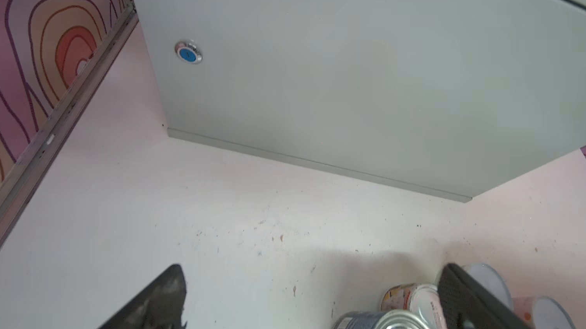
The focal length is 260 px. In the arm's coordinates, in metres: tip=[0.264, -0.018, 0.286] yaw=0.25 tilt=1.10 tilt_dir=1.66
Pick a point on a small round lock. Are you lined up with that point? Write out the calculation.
Small round lock: at (186, 49)
Going straight down, the gripper lands at: (239, 315)
Offset right in the image ~ -0.096 m
Offset up in the image ~ 0.202 m
Image right, in the arm's axes = (cos(yaw), sin(yaw)) = (cos(0.25), sin(0.25)) = (0.969, 0.247)
Image up, in the arm's axes = (-sin(yaw), cos(yaw)) = (-0.247, 0.969)
Move = offset right * image right + offset up * image up = -0.096 * (0.969, 0.247) + 0.202 * (-0.247, 0.969) = (-0.143, 0.172) m
Goal = tip + move = (0.264, -0.018) + (-0.143, 0.172) = (0.121, 0.154) m
Distance to move = sqrt((-0.143)**2 + 0.172**2) = 0.224 m
Lined up (within 0.02 m)? 0.224 >= 0.02, so no
